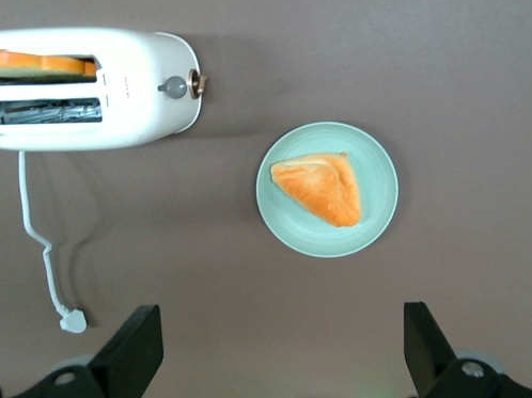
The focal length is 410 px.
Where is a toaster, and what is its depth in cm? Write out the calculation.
Pixel: (142, 98)
Endpoints: (85, 28), (85, 149)
Apparent size = 149 - 28 = 121 px
True size ≈ 12.7 cm
Distance = focal length * true size / apparent size = 410 * 12.7 / 121 = 43.0 cm
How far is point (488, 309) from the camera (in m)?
0.630
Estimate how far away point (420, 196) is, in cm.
59.7
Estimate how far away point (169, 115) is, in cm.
46.5
